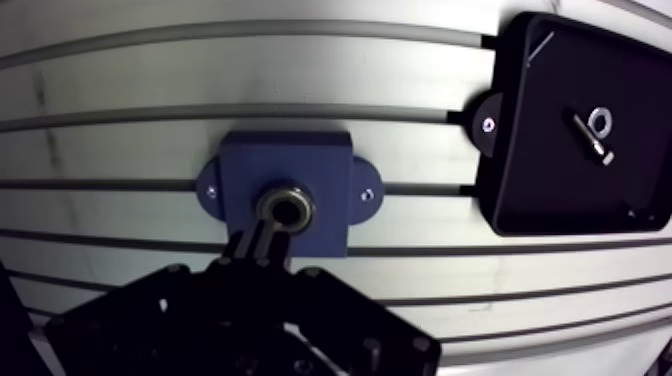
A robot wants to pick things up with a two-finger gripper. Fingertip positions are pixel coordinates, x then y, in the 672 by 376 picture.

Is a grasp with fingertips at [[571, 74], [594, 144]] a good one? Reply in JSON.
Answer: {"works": false, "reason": "finger_hits_object"}

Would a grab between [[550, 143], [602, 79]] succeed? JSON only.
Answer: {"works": true}

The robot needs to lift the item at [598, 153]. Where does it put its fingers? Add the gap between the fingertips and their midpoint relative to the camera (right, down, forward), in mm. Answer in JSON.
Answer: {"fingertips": [[567, 149], [617, 100]], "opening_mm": 56, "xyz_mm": [183, -52, 219]}

